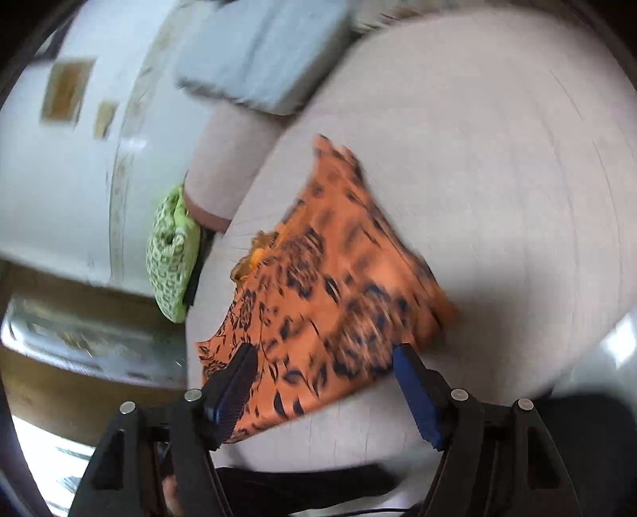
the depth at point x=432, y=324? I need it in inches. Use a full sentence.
From the lens, point x=432, y=324 is about 5.5 inches away.

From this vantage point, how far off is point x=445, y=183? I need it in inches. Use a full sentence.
The distance from the camera to point x=445, y=183 comes out to 6.7 inches.

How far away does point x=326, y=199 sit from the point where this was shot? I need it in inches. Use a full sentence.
The estimated depth of point x=326, y=199 from the camera is 10.0 inches.

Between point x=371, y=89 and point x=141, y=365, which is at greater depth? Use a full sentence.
Checking point x=371, y=89 against point x=141, y=365, the farther from the camera turns out to be point x=141, y=365.

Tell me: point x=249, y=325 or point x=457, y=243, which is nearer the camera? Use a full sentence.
Comparing point x=249, y=325 with point x=457, y=243, the nearer to the camera is point x=457, y=243.

